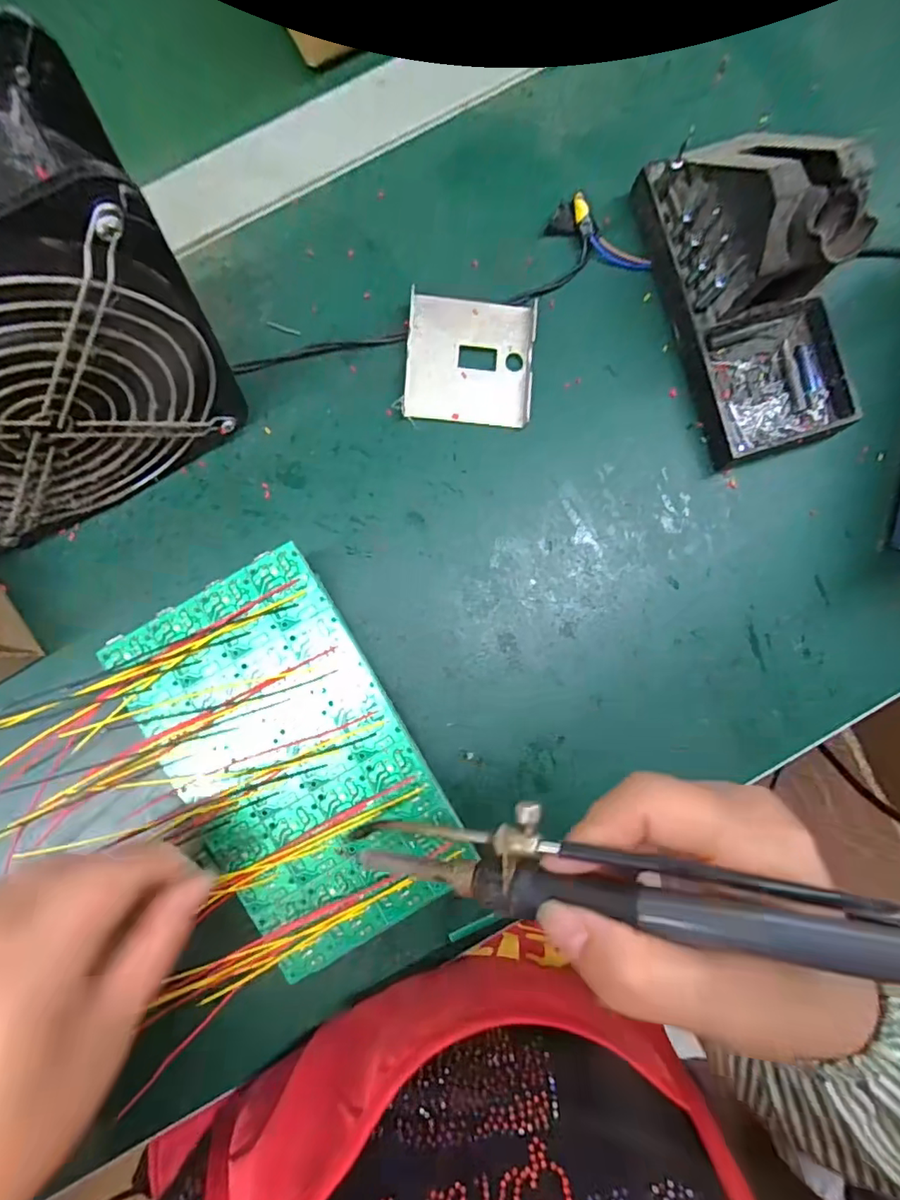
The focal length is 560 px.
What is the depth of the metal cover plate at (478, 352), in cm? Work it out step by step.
Opposite edges: (471, 300), (462, 423)
True span ≈ 6.7 cm
Apparent span = √((471 - 462)² + (423 - 300)²) = 123 px
Distance = focal length · true span / apparent span = 560 · 6.7 / 123 = 30.5 cm
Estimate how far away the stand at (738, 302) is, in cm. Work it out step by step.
Opposite edges: (756, 132), (756, 459)
True span ≈ 16.6 cm
Apparent span = 459 - 132 = 327 px
Distance = focal length · true span / apparent span = 560 · 16.6 / 327 = 28.4 cm
